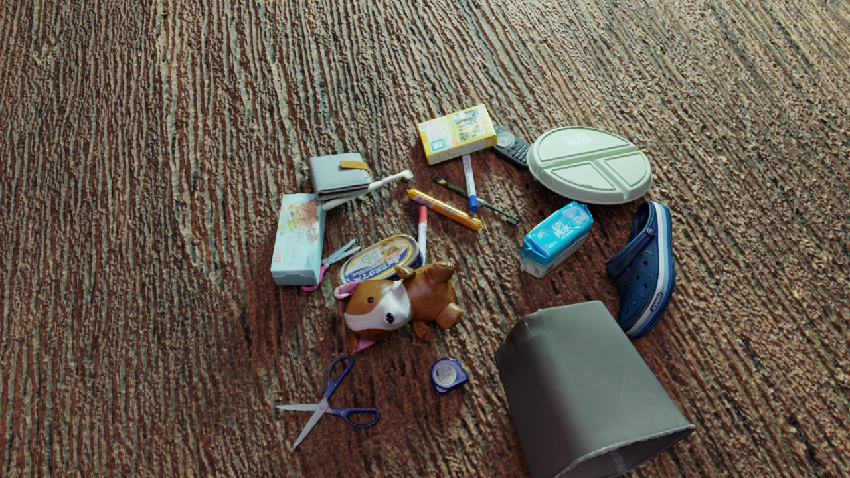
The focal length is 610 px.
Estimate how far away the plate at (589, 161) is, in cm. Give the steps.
Opposite edges: (528, 150), (652, 179)
Physical size across the view ≈ 23.4 cm
Size in the image = √((652 - 528)² + (179 - 150)²) = 127 px
Distance from the camera = focal length × physical size / size in the image = 610 × 23.4 / 127 = 112.4 cm
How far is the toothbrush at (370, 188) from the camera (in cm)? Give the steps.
Opposite edges: (321, 207), (412, 172)
Physical size across the view ≈ 17.9 cm
Size in the image = √((412 - 321)² + (207 - 172)²) = 97 px
Distance from the camera = focal length × physical size / size in the image = 610 × 17.9 / 97 = 112.6 cm
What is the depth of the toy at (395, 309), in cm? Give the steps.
Opposite edges: (333, 293), (454, 271)
Physical size across the view ≈ 20.0 cm
Size in the image = √((454 - 333)² + (293 - 271)²) = 123 px
Distance from the camera = focal length × physical size / size in the image = 610 × 20.0 / 123 = 99.2 cm
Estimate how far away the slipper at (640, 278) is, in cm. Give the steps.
Opposite edges: (641, 204), (648, 332)
Physical size across the view ≈ 21.5 cm
Size in the image = √((648 - 641)² + (332 - 204)²) = 128 px
Distance from the camera = focal length × physical size / size in the image = 610 × 21.5 / 128 = 102.5 cm
